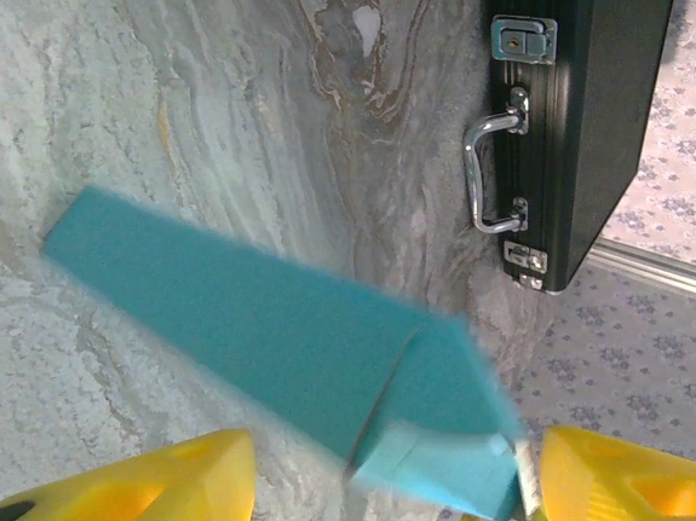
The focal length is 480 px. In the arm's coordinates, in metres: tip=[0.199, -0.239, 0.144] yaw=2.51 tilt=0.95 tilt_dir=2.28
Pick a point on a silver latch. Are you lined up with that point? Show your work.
Silver latch: pixel (523, 39)
Spot straight below the gripper: (78, 242)
Error right in the picture: about 0.250 m
Error up in the picture: about 0.029 m
Picture right, in the arm's axes = (cos(yaw), sin(yaw)) = (cos(2.51), sin(2.51)) = (-0.807, 0.590)
Picture up, in the arm's axes = (-sin(yaw), cos(yaw)) = (-0.590, -0.807)
Move = error right * picture right + error up * picture up = 0.250 * (-0.807, 0.590) + 0.029 * (-0.590, -0.807) = (-0.219, 0.124) m
Target = tip + move = (0.199, -0.239) + (-0.219, 0.124) = (-0.020, -0.115) m
Length of the move = sqrt((-0.219)^2 + 0.124^2) = 0.252 m
Lined up (within 0.02 m)? 0.252 >= 0.02, so no
